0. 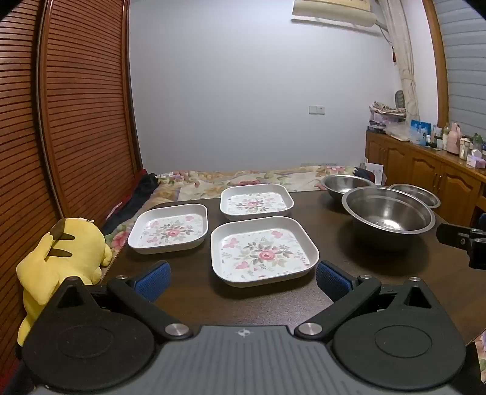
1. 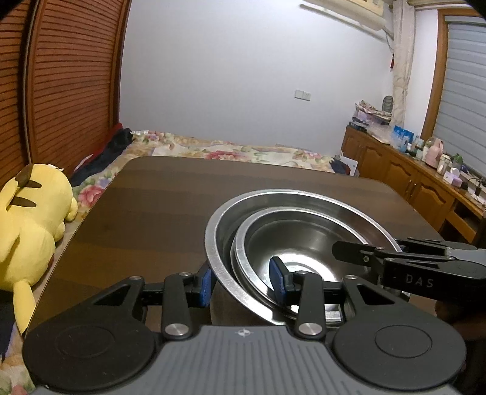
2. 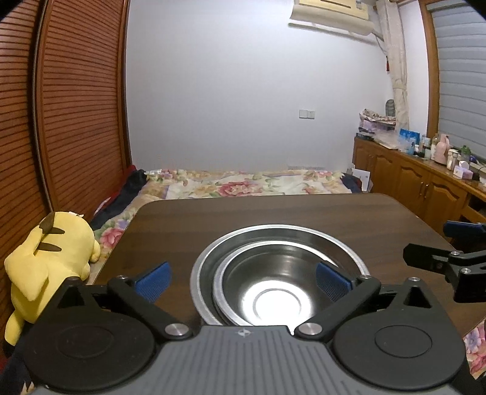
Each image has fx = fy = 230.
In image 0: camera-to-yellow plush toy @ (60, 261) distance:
49.7 centimetres
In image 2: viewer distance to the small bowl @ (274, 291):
24.1 centimetres
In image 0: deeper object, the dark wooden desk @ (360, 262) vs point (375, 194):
point (375, 194)
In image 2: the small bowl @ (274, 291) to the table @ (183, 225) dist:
25.7 centimetres
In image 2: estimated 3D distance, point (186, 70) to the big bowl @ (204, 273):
216.0 centimetres
